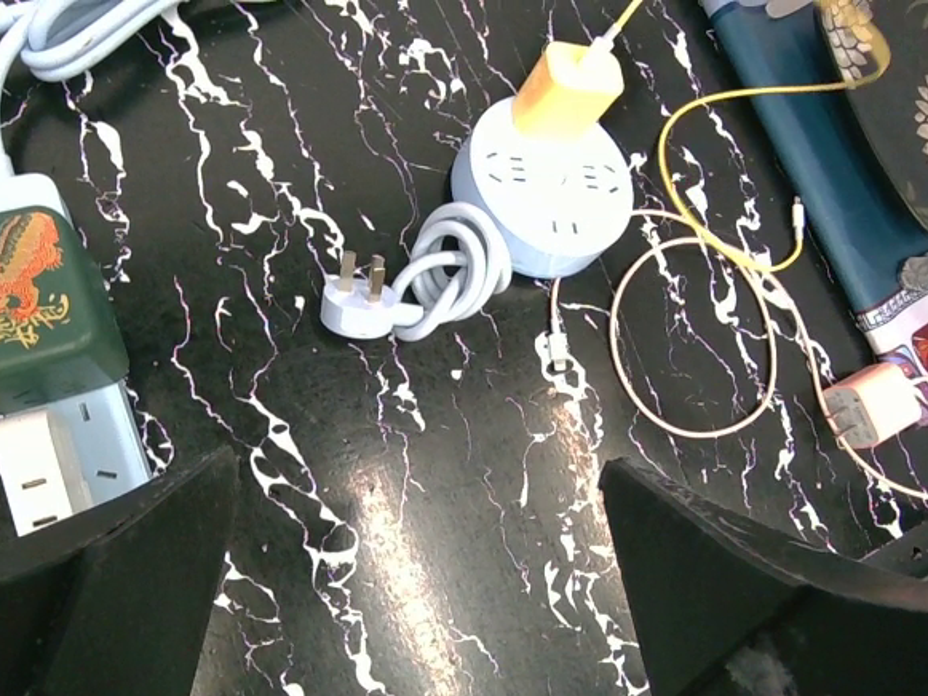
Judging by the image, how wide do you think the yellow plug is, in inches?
1.7 inches

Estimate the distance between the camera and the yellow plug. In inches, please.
11.9 inches

